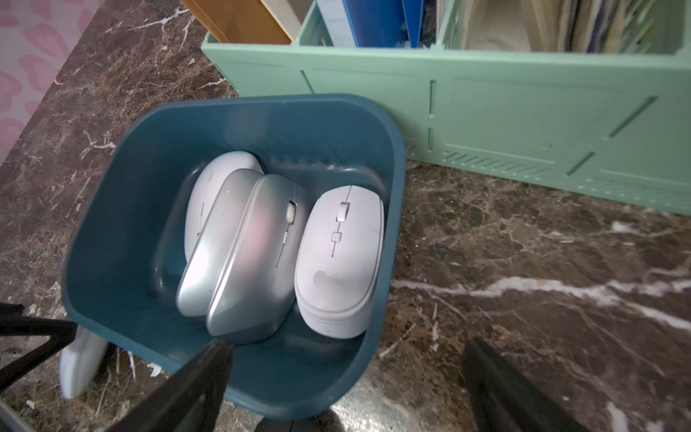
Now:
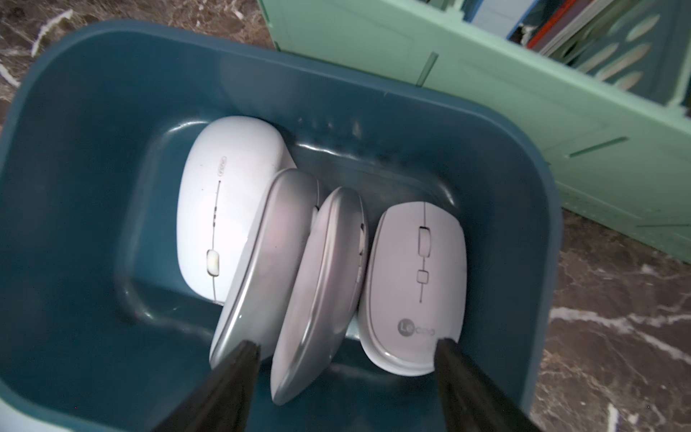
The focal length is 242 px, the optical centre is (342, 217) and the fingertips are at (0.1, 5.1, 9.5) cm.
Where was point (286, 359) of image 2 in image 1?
[217, 292]
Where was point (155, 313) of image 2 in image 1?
[169, 290]
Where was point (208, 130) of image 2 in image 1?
[211, 162]
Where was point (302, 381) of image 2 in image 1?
[231, 316]
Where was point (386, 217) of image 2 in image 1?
[320, 199]
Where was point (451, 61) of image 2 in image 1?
[310, 71]
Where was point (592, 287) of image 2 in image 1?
[548, 252]
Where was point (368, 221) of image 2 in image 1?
[308, 204]
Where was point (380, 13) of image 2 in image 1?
[265, 59]
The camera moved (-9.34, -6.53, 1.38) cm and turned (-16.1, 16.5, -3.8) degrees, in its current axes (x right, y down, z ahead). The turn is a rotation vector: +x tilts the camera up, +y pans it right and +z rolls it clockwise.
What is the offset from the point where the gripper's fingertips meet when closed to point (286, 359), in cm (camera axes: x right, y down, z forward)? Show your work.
In image 1: (217, 292)
Lens distortion: small
Without the rotation = (217, 292) rotated by (16.1, -16.5, 3.8) degrees = (116, 218)
Parallax in x = 116 - 286 = -170 px
Pixels from centre = 116 - 342 = -226 px
Depth = (focal length · move right - pixels from centre · move ahead) / parallax = (242 · (-9.34) - (-226) · 1.38) / (-170) = (-2260.28 - (-311.88)) / (-170) = -1948.4 / (-170) = 11.5 cm
Right of the camera ≈ -2.7 cm
Down from the camera ≈ 6.3 cm
From the fingertips = (right, down, depth) - fingertips = (-2.7, 6.3, 11.5) - (0.1, 5.1, 9.5) = (-2.8, 1.2, 2.0) cm
Would the fingertips close on that exact spot? no
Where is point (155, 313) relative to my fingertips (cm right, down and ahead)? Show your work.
In image 1: (169, 290)
Lens distortion: small
Without the rotation = (169, 290) rotated by (16.1, -16.5, 3.8) degrees = (41, 214)
Parallax in x = 41 - 155 = -114 px
Pixels from centre = 41 - 342 = -301 px
Depth = (focal length · move right - pixels from centre · move ahead) / parallax = (242 · (-9.34) - (-301) · 1.38) / (-114) = (-2260.28 - (-415.38)) / (-114) = -1844.9 / (-114) = 16.2 cm
Right of the camera ≈ -12.6 cm
Down from the camera ≈ 6.0 cm
From the fingertips = (right, down, depth) - fingertips = (-12.6, 6.0, 16.2) - (0.1, 5.1, 9.5) = (-12.7, 0.9, 6.7) cm
Would the fingertips close on that exact spot? no
